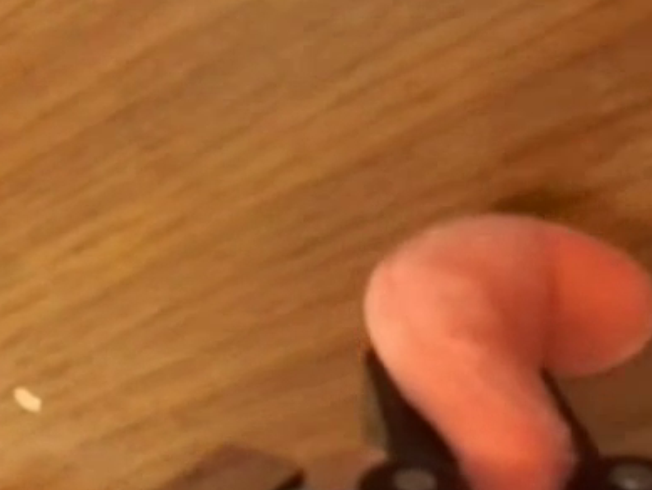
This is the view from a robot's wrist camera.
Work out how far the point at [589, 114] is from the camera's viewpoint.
Approx. 17.4 cm.
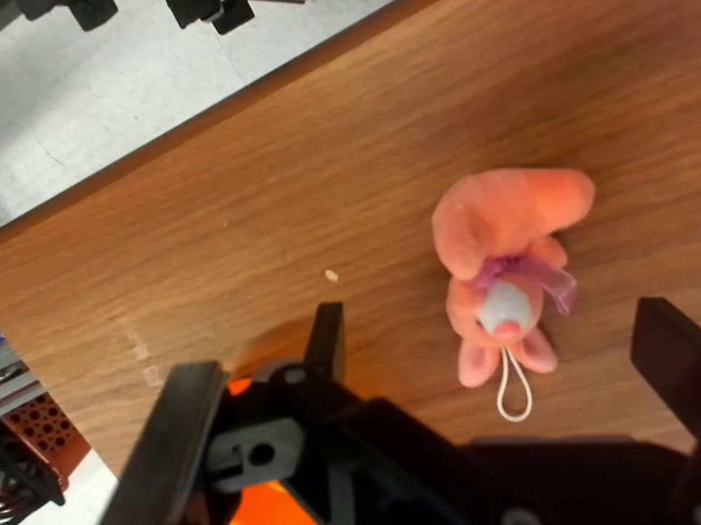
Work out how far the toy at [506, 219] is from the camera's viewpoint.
Approx. 16.8 cm.
